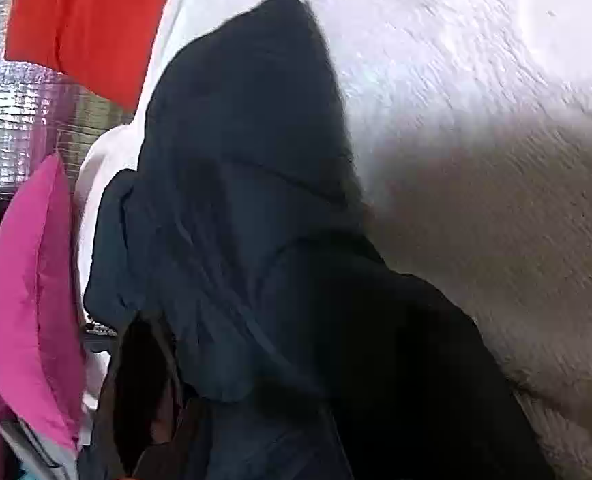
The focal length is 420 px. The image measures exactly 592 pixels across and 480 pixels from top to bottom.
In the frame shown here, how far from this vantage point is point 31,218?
41.7cm

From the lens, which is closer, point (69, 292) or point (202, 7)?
point (202, 7)

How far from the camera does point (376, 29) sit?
13.2 cm

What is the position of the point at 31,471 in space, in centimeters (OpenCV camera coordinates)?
(-51.5, 43.8, 60.3)

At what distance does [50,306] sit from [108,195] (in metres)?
0.23

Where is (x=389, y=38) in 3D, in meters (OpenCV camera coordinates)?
(0.032, -0.068, 0.127)

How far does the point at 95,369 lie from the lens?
0.55 meters

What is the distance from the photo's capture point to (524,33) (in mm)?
89

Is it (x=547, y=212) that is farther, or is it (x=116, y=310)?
(x=116, y=310)

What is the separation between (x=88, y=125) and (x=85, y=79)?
264mm

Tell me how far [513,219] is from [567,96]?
0.112 ft

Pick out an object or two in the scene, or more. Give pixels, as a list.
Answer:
- jacket (247, 147)

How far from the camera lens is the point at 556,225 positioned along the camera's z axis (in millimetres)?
83

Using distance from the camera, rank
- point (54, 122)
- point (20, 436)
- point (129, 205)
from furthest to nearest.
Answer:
point (54, 122), point (20, 436), point (129, 205)

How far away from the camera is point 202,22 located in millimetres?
292

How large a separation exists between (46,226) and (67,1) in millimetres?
374

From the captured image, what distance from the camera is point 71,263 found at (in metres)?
0.49

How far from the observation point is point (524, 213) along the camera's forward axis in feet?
0.30
